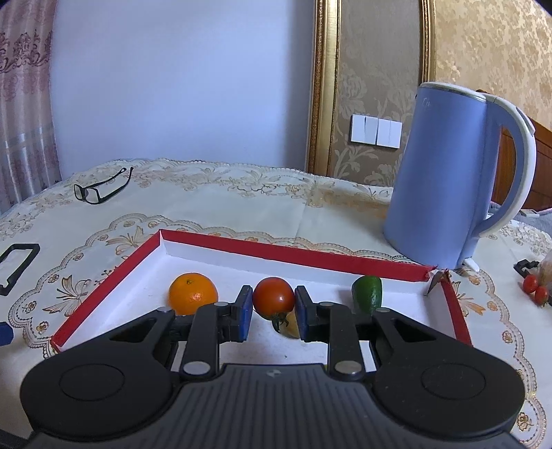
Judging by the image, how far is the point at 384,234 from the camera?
1.187ft

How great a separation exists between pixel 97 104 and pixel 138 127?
0.878 ft

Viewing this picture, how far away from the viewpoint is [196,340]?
0.069 meters

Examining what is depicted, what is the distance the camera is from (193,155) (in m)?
0.938

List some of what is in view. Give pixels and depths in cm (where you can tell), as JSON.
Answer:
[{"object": "red tomato", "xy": [274, 299], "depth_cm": 12.2}, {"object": "white floor", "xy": [104, 276]}, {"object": "green fruit", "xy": [367, 294], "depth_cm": 21.4}, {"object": "blue kettle", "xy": [452, 180], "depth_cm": 24.7}]

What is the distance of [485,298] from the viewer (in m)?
0.234

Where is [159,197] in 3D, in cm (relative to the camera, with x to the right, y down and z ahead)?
(-21.4, -6.1, 45.0)

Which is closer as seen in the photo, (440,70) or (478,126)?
(478,126)

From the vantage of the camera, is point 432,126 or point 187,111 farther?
point 187,111

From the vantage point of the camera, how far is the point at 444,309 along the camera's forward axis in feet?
0.658

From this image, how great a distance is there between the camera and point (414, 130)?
0.285 m

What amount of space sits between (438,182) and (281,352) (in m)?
0.255

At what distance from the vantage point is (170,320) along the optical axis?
3.26 inches

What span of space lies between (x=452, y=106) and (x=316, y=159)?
0.597 meters

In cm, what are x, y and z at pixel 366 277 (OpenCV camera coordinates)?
(8.7, 4.3, 22.6)

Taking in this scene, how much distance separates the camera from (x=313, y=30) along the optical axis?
0.632 metres

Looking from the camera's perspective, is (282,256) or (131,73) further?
(131,73)

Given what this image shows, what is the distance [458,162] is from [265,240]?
265 millimetres
